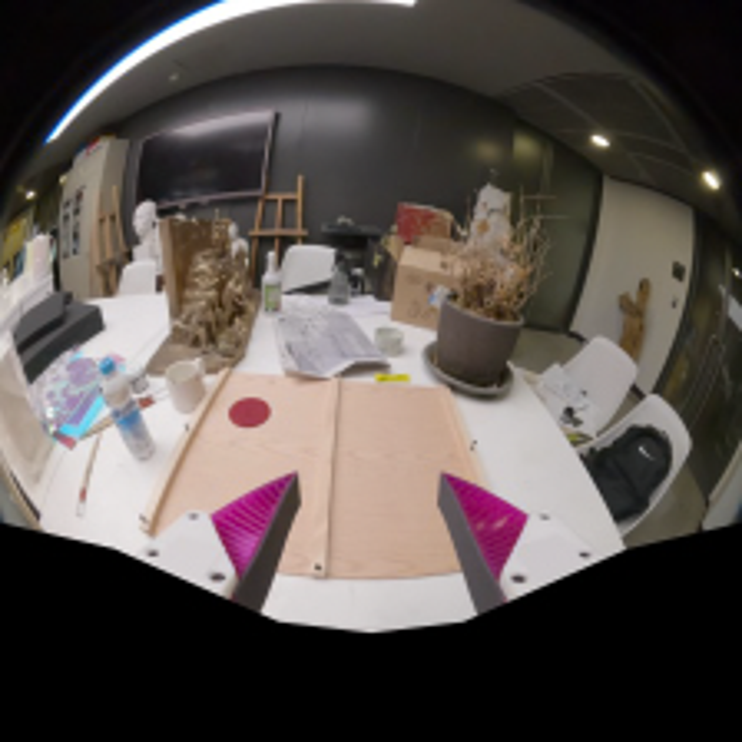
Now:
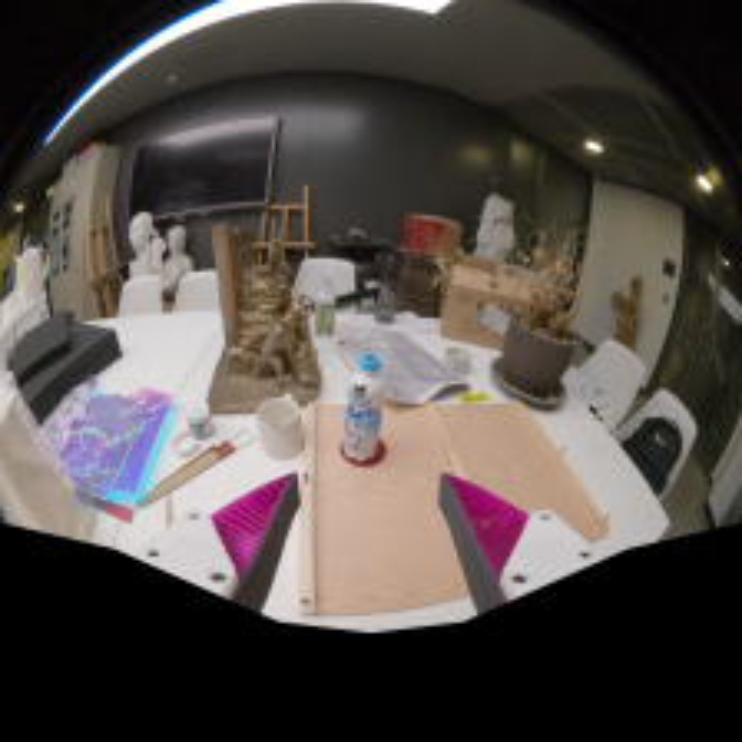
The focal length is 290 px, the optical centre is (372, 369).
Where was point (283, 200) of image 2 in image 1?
[278, 190]
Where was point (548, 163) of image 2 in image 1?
[555, 159]
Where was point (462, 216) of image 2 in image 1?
[455, 207]
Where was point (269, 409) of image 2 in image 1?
[176, 369]
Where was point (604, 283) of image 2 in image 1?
[611, 284]
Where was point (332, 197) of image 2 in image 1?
[327, 186]
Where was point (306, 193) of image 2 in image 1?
[300, 183]
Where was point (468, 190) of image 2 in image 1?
[467, 181]
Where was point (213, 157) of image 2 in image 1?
[214, 149]
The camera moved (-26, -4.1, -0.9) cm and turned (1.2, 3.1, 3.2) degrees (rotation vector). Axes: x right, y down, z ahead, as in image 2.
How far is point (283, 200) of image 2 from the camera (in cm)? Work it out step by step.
Match in image 1: (278, 190)
Lens distortion: too large to triangulate
Estimated depth ~ 211.1 cm
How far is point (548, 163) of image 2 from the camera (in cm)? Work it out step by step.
Match in image 1: (555, 159)
Lens distortion: too large to triangulate
Estimated depth ~ 243.5 cm
